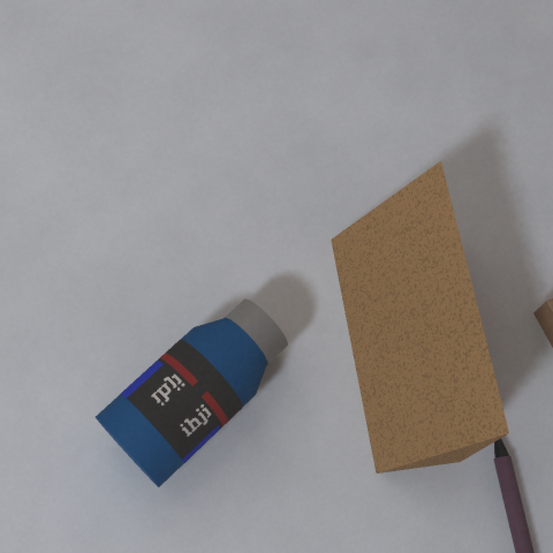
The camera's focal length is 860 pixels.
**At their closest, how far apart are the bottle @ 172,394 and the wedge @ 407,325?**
37 mm

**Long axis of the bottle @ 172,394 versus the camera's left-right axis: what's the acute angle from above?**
45 degrees

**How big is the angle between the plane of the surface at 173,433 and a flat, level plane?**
33 degrees

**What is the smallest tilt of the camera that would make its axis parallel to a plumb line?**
21 degrees

